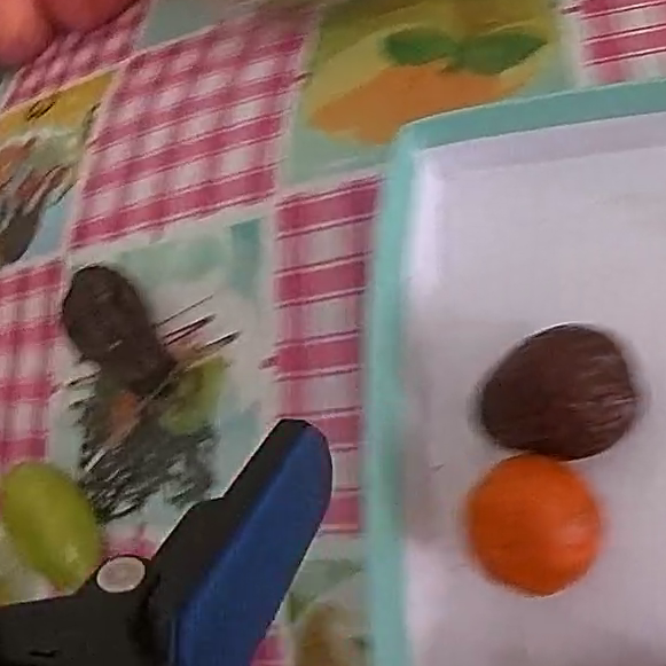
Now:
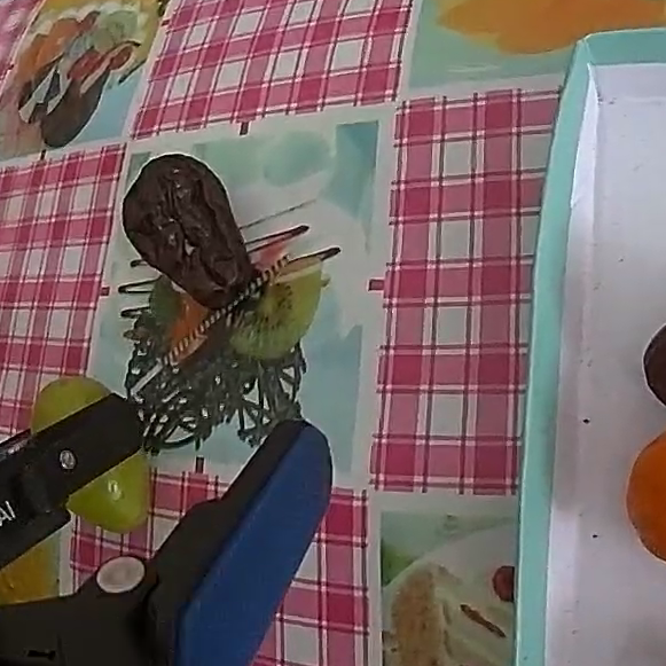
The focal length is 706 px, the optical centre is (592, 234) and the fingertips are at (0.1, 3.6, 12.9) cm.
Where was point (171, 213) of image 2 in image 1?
[98, 315]
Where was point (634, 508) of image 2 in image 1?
[474, 542]
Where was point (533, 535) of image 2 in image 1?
[387, 573]
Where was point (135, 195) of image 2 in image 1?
[69, 302]
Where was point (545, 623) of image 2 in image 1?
[408, 650]
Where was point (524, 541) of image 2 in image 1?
[378, 579]
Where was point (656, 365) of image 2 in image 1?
[489, 412]
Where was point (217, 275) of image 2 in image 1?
[141, 366]
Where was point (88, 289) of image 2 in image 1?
[44, 387]
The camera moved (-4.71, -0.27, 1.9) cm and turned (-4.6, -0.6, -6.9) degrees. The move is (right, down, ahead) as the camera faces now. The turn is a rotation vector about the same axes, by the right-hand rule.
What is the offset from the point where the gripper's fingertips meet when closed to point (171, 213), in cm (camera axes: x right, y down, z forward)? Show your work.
In image 1: (98, 315)
Lens distortion: too large to triangulate
Estimated depth ≈ 19.3 cm
Right of the camera ≈ -13.2 cm
Down from the camera ≈ -0.7 cm
Offset = (right, down, depth) − fingertips = (-13.2, -0.7, 19.3) − (0.1, 3.6, 12.9) = (-13.3, -4.3, 6.4) cm
Would closing now pinch that exact spot? no
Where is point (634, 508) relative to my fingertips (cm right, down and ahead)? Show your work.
In image 1: (474, 542)
Lens distortion: too large to triangulate
Estimated depth ≈ 14.9 cm
Right of the camera ≈ 0.9 cm
Down from the camera ≈ 6.1 cm
Offset = (right, down, depth) − fingertips = (0.9, 6.1, 14.9) − (0.1, 3.6, 12.9) = (0.8, 2.5, 2.0) cm
Would closing now pinch that exact spot? no
